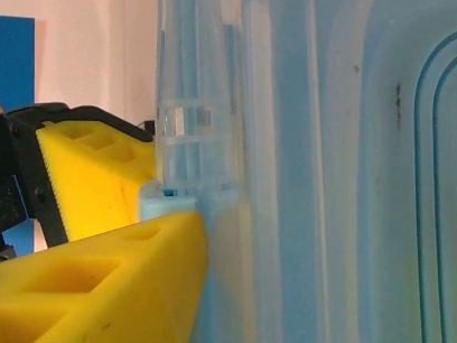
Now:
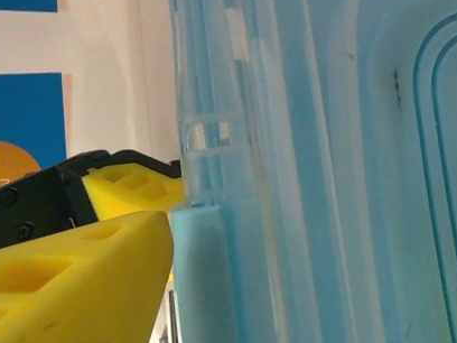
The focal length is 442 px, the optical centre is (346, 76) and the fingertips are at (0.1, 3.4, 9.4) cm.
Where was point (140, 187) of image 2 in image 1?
[105, 148]
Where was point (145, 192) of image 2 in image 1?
[110, 153]
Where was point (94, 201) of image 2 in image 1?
[48, 157]
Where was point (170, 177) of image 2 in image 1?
[140, 141]
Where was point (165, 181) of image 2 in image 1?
[134, 143]
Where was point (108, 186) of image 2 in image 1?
[66, 143]
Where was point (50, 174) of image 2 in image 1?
out of view
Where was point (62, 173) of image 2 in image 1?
[10, 122]
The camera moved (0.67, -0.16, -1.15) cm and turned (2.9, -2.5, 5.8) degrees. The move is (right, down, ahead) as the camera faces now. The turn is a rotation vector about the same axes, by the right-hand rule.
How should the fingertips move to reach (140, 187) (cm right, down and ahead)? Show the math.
Match in image 1: (105, 148)
Lens distortion: small
With the camera's turn undone = (105, 148) rotated by (-2.9, 2.5, -5.8) degrees = (136, 192)
Parallax in y = 192 - 187 = 5 px, too small to triangulate
Depth: about 17.1 cm
Right of the camera = (x - centre x) * depth / focal length = (140 - 346) * 17.1 / 442 = -8.0 cm
Down from the camera = (y - centre y) * depth / focal length = (187 - 76) * 17.1 / 442 = 4.3 cm
From the fingertips = (right, down, depth) - fingertips = (-8.0, 4.3, 17.1) - (0.1, 3.4, 9.4) = (-8.1, 0.9, 7.7) cm
Between the fingers? no
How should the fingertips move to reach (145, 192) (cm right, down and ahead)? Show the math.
Match in image 1: (110, 153)
Lens distortion: small
With the camera's turn undone = (110, 153) rotated by (-2.9, 2.5, -5.8) degrees = (142, 197)
Parallax in y = 197 - 192 = 5 px, too small to triangulate
Depth: about 16.9 cm
Right of the camera = (x - centre x) * depth / focal length = (145 - 346) * 16.9 / 442 = -7.7 cm
Down from the camera = (y - centre y) * depth / focal length = (192 - 76) * 16.9 / 442 = 4.4 cm
From the fingertips = (right, down, depth) - fingertips = (-7.7, 4.4, 16.9) - (0.1, 3.4, 9.4) = (-7.8, 1.0, 7.5) cm
Between the fingers? no
